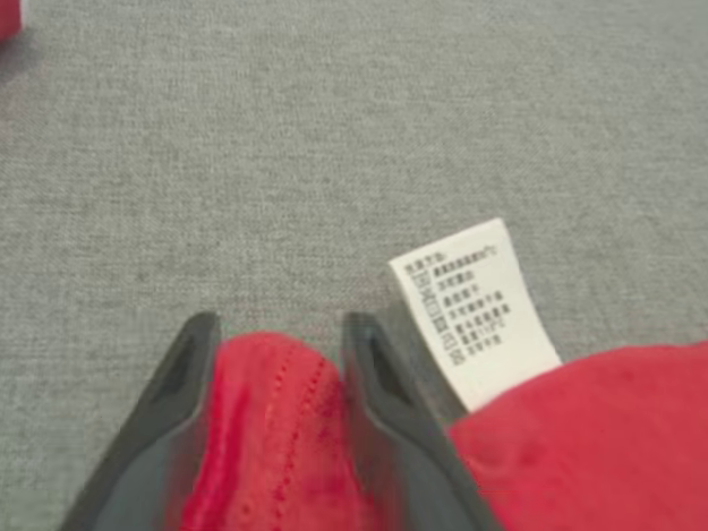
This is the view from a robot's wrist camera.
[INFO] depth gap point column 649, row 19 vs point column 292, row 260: 108 mm
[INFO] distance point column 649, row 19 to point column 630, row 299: 143 mm
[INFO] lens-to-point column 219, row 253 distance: 115 mm
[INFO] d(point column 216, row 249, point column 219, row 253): 1 mm
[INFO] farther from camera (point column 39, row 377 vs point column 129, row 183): Point column 129, row 183
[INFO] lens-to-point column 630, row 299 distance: 133 mm
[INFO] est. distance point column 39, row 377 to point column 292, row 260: 55 mm
